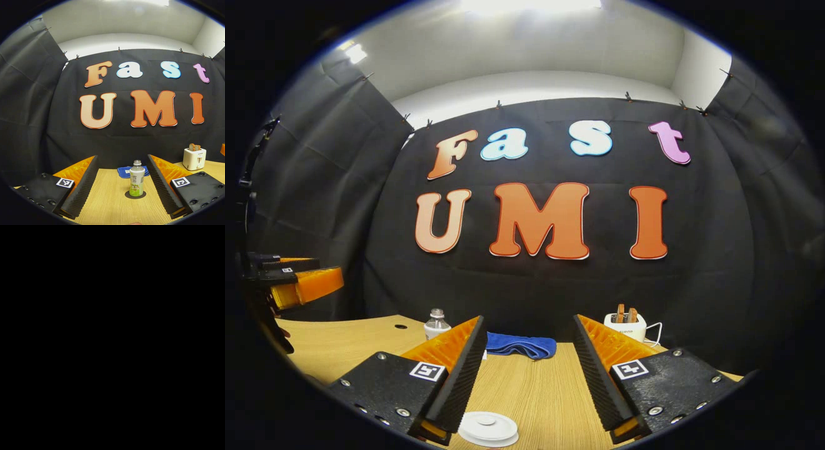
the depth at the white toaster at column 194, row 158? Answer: The depth is 40.1 centimeters.
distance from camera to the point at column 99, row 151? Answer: Around 68.6 centimeters.
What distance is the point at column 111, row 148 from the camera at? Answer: Roughly 67.7 centimeters.
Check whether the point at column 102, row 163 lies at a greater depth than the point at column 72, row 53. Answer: no
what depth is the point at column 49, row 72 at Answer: I'd say 83.8 centimeters.
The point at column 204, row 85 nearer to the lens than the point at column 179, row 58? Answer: yes
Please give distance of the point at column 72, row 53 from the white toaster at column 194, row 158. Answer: Close to 202.5 centimeters.
